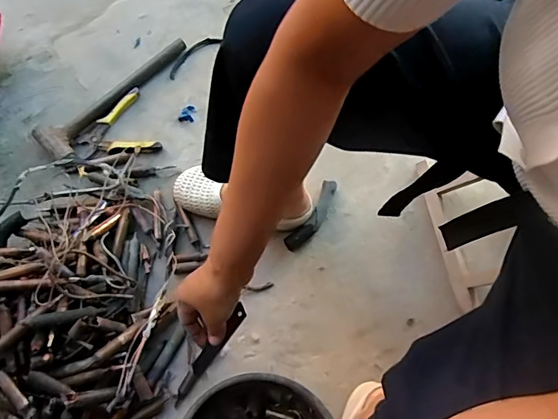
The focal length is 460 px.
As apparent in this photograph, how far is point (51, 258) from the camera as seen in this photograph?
2.346 feet

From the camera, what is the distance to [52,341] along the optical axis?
2.239ft

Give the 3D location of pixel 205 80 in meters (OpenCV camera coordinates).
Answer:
(-0.151, -0.265, 0.937)

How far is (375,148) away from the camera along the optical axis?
550mm

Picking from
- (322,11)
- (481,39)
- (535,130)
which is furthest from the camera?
(481,39)

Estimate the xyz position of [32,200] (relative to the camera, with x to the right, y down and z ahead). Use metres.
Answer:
(-0.420, -0.016, 0.758)

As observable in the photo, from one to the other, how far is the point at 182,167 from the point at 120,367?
1.255 feet

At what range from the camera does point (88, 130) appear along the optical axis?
0.879 metres

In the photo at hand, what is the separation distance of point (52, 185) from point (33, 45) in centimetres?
42.8

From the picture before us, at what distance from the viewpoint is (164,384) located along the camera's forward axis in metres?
0.742

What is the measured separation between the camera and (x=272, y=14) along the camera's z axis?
1.463 feet

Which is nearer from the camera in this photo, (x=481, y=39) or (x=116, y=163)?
(x=481, y=39)

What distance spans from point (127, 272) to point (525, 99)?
688mm

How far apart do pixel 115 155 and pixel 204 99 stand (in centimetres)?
21.2

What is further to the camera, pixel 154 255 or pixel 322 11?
pixel 154 255

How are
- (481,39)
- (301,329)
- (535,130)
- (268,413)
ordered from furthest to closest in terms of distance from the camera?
(301,329)
(268,413)
(481,39)
(535,130)

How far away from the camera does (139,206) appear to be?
82.9 cm

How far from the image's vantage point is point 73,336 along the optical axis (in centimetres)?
67.8

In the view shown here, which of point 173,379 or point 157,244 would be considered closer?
point 173,379

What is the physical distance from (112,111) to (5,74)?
27.0cm

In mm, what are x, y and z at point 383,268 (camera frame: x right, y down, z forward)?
(190, 107, 855)

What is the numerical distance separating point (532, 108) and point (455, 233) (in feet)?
0.956

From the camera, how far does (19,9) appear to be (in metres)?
1.019
